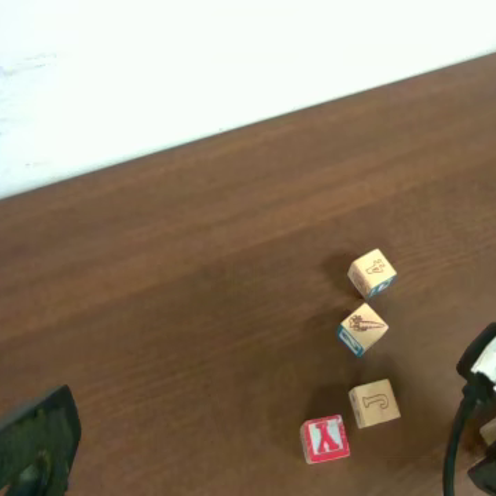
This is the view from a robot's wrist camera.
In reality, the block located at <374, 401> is 0.04 metres wide.
